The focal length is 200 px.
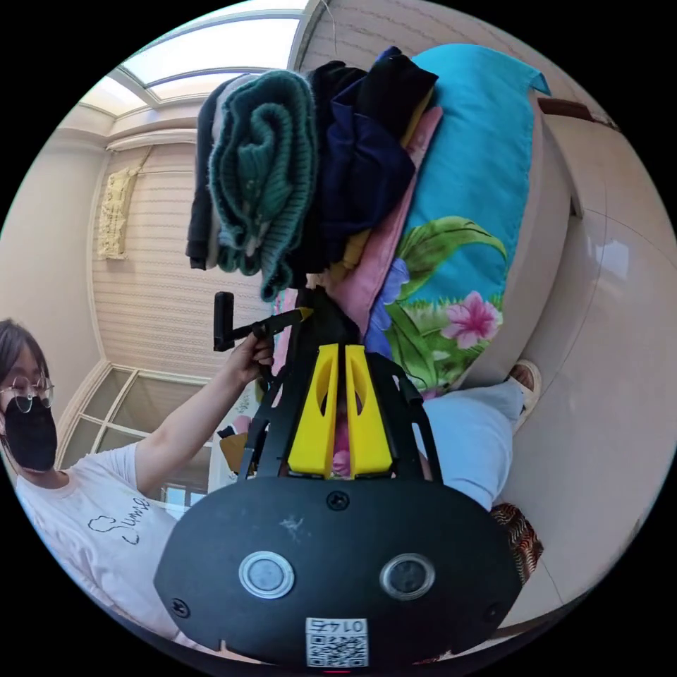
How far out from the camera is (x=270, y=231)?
0.785ft

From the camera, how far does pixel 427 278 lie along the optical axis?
0.627ft

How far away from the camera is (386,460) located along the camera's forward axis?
6.0cm

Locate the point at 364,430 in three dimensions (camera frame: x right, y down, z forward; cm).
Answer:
(0.9, 3.1, 7.0)

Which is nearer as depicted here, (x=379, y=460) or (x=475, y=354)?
(x=379, y=460)

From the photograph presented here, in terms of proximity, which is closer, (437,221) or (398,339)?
(437,221)

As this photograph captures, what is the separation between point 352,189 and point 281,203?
0.085 metres

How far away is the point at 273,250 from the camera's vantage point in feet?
0.738

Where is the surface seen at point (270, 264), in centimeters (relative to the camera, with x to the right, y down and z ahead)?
(-8.8, -10.2, 22.5)

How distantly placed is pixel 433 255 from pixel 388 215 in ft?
0.226

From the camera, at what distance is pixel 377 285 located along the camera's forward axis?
0.221 metres

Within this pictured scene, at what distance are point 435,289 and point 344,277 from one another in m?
0.133

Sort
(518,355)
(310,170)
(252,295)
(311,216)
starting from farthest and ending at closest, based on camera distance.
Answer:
(252,295) > (518,355) > (311,216) > (310,170)

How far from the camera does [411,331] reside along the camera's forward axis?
21.8 cm

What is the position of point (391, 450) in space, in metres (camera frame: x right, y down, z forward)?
(0.018, 0.037, 0.064)

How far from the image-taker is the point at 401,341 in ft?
0.741

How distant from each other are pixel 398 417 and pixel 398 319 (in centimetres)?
16.1

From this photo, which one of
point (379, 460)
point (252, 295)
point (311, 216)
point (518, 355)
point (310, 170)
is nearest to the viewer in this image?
point (379, 460)

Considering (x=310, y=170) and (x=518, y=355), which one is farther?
(x=518, y=355)

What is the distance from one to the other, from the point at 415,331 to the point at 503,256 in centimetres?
14.1

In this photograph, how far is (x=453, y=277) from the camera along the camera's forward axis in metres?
0.182

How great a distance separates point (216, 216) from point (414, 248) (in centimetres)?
27.2

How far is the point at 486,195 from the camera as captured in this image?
14.0 centimetres
